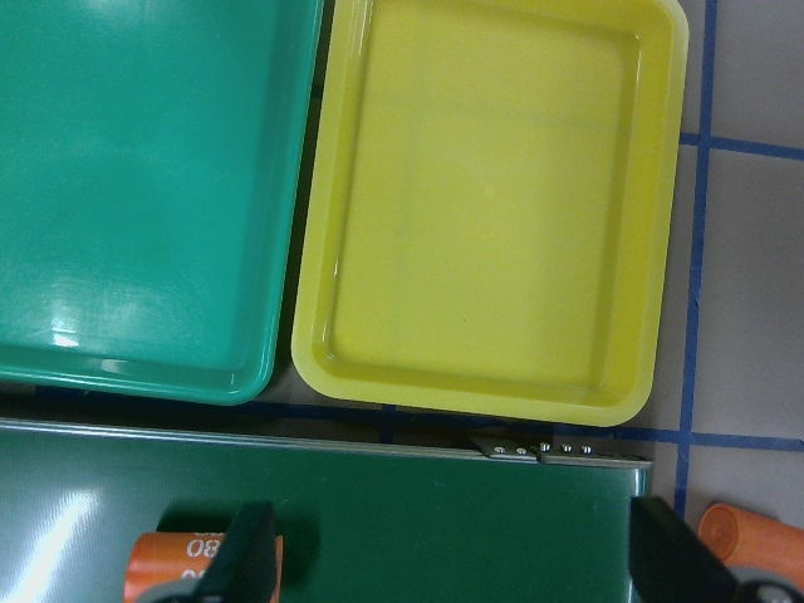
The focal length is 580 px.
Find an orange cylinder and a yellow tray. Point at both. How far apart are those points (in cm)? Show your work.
Orange cylinder: at (746, 539), depth ≈ 42.7 cm
Yellow tray: at (493, 197), depth ≈ 44.6 cm
Offset in the image plane ≈ 31.4 cm
Depth offset = 44.6 - 42.7 = 1.9 cm
Straight-line distance = sqrt(offset in the image plane^2 + depth offset^2) = sqrt(31.4^2 + 1.9^2) = 31.5 cm
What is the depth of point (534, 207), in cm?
45.0
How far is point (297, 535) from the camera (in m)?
0.362
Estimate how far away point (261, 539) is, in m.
0.133
